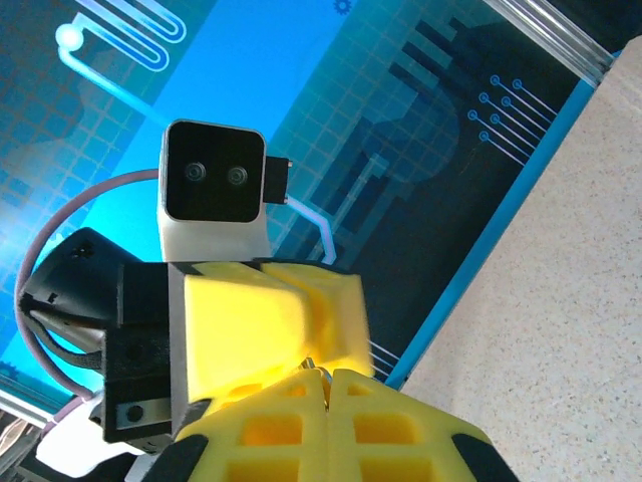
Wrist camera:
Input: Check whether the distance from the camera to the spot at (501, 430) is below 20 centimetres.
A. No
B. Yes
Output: A
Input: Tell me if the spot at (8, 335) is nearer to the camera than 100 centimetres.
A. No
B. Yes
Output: B
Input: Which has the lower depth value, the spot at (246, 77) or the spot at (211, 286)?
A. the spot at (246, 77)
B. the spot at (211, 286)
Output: B
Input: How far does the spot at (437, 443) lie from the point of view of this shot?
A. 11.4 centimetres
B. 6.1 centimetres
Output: B
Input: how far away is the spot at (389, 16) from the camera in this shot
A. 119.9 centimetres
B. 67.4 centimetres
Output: B
